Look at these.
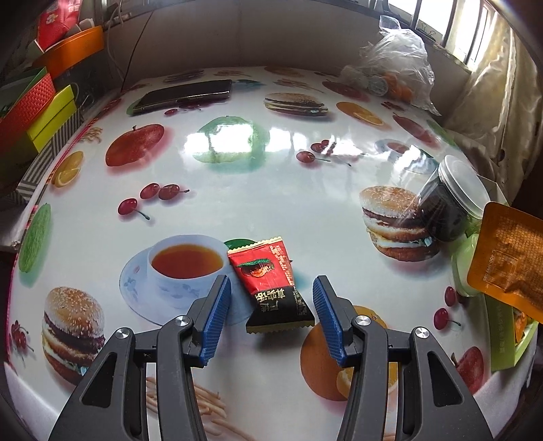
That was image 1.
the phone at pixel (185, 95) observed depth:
25.6 centimeters
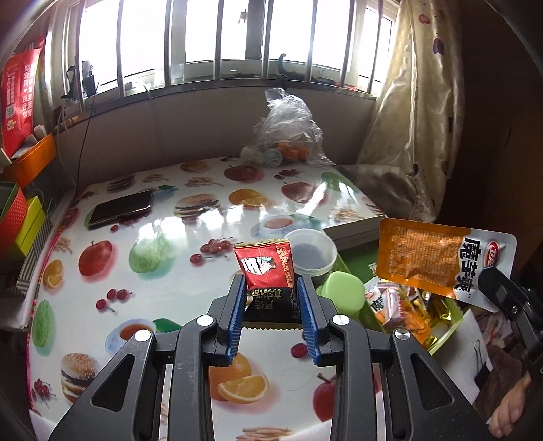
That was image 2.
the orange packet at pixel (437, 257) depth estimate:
11.7 centimeters
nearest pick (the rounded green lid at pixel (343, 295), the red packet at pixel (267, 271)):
the red packet
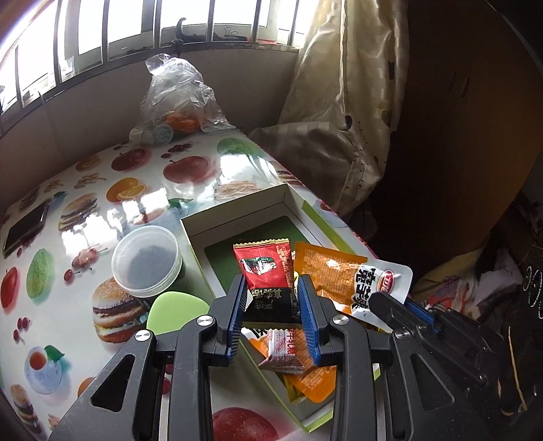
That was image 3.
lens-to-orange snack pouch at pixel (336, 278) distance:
16.9 centimeters
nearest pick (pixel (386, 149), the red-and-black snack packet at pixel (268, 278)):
the red-and-black snack packet at pixel (268, 278)
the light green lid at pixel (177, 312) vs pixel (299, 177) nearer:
the light green lid at pixel (177, 312)
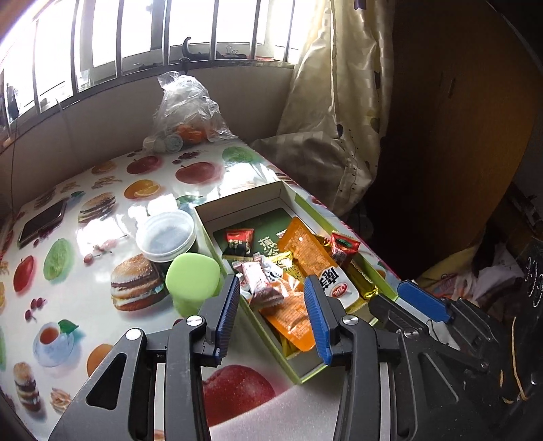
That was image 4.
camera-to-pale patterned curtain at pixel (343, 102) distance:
51.8 centimeters
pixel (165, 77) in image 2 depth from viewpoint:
40.4 centimeters
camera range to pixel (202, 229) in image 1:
14.8 centimeters
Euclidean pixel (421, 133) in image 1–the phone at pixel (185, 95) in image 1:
40.8 centimeters
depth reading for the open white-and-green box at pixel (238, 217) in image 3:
26.7 centimeters
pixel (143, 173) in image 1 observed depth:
17.4 centimeters
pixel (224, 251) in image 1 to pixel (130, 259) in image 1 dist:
7.5 centimeters
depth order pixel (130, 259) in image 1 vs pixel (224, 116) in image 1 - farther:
pixel (224, 116) in image 1
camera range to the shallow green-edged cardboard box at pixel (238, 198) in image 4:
30.2 centimeters
